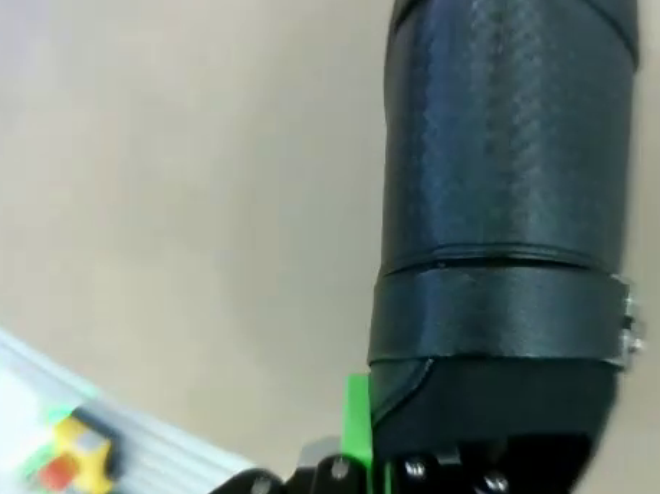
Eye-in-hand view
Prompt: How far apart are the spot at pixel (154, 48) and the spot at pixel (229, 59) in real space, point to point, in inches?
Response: 2.0 inches

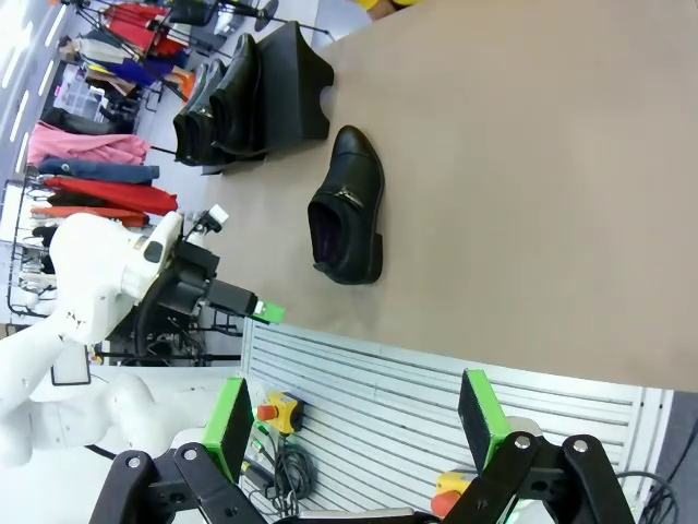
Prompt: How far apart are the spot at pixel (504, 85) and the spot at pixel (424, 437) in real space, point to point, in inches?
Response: 23.3 inches

